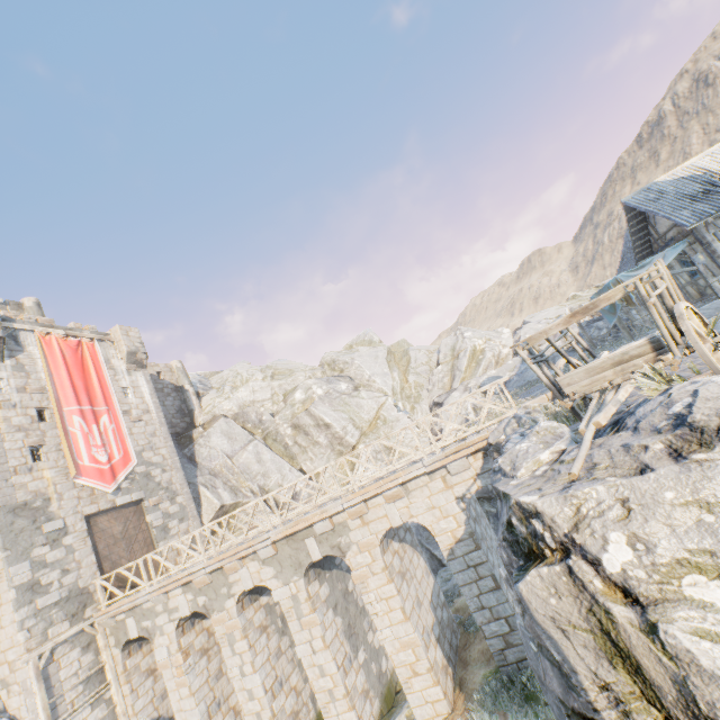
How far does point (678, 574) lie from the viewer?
221 cm

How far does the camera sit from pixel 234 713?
46.3ft

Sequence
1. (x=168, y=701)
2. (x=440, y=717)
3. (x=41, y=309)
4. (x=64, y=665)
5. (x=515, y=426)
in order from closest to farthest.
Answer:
(x=515, y=426), (x=440, y=717), (x=64, y=665), (x=168, y=701), (x=41, y=309)

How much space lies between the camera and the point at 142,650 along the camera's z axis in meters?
15.1

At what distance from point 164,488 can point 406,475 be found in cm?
1603

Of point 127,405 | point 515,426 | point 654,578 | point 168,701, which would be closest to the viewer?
point 654,578

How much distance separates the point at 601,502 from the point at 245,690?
1550cm

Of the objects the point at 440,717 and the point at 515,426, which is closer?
the point at 515,426

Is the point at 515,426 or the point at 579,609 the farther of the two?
the point at 515,426

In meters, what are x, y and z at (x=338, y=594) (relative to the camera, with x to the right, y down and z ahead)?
(-0.83, 8.84, 13.56)

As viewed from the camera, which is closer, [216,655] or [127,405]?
[216,655]

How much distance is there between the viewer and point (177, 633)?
1369cm

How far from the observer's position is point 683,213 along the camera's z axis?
15336 millimetres

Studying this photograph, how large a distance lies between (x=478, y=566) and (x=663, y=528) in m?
9.70

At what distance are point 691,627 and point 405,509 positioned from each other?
9.82 m

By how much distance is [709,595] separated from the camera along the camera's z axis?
6.77 ft

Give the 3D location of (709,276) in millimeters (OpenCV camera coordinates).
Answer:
(14835, -3559, 15289)

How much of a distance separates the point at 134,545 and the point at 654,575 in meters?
21.5

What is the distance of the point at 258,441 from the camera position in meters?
28.2

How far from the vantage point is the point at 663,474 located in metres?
2.43

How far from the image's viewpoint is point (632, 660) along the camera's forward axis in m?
2.45

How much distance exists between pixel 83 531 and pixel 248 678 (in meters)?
9.65

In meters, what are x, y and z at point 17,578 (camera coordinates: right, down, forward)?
(-12.66, 8.09, 13.30)
